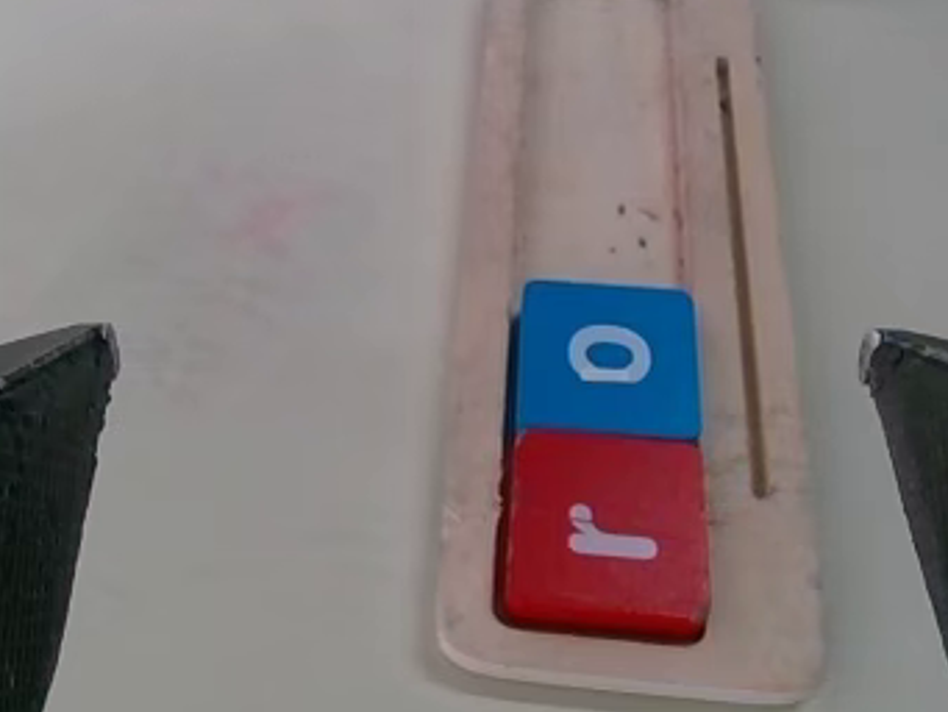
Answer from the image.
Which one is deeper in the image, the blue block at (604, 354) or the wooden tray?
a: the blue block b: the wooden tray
b
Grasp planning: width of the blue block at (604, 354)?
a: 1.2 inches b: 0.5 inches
a
